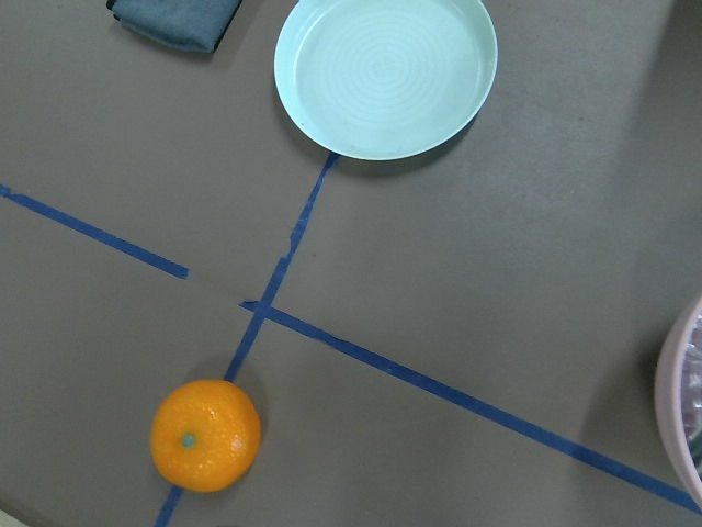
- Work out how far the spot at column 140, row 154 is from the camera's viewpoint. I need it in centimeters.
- 45.2 cm
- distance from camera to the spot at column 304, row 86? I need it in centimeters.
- 43.6 cm
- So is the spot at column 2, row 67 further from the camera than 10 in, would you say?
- yes
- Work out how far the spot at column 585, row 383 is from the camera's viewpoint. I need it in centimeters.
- 36.5 cm
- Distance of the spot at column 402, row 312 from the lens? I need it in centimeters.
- 39.3 cm
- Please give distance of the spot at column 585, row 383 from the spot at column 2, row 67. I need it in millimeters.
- 594 mm
